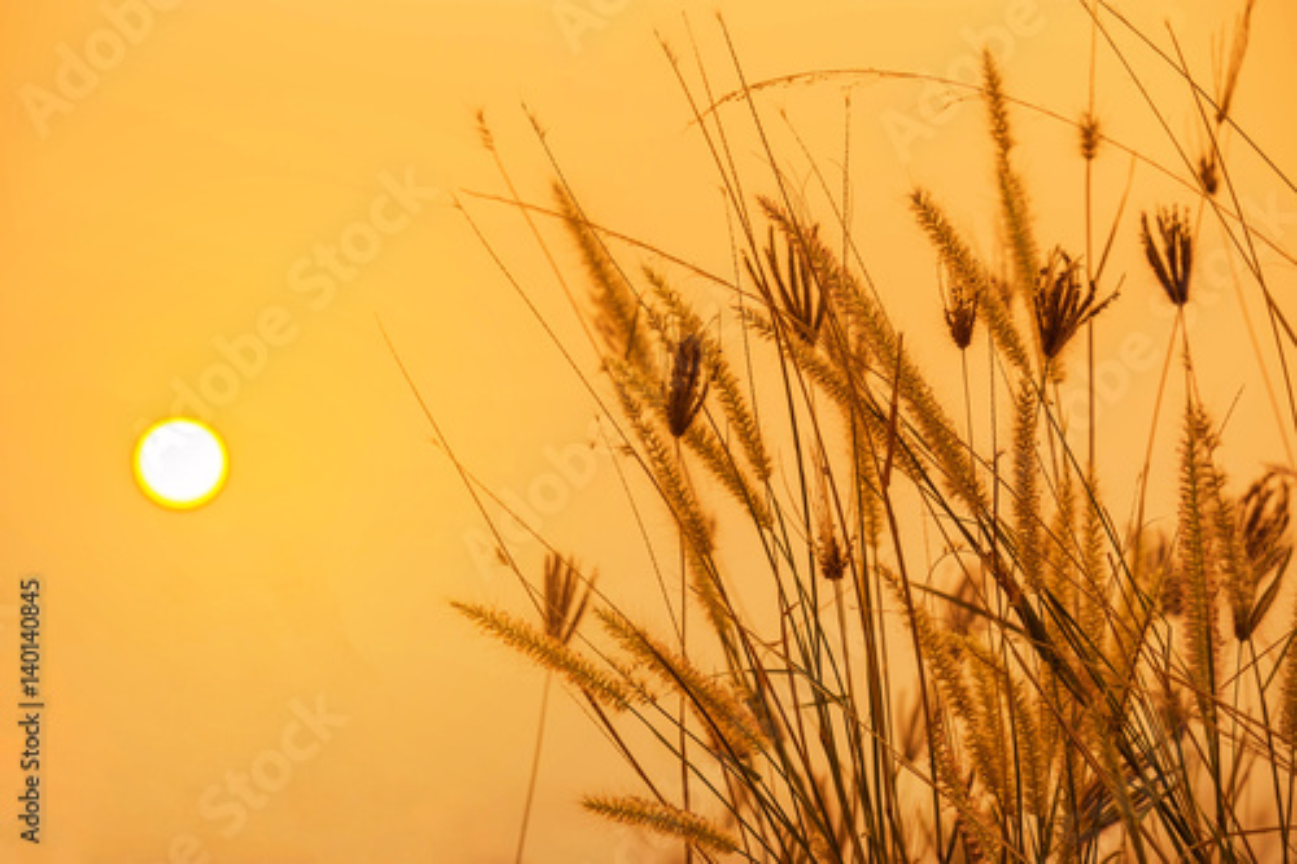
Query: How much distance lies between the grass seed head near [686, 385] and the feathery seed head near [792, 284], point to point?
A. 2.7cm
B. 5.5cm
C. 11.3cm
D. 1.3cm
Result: C. 11.3cm
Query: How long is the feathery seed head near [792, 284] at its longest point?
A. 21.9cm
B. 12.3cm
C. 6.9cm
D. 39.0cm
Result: C. 6.9cm
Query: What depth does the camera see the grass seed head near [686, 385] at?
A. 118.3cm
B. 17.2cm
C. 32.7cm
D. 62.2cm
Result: A. 118.3cm
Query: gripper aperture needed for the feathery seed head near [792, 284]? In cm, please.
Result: 3.2cm
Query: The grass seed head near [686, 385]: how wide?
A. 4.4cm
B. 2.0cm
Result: B. 2.0cm
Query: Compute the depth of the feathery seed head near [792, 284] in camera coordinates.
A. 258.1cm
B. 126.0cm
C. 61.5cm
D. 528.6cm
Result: B. 126.0cm
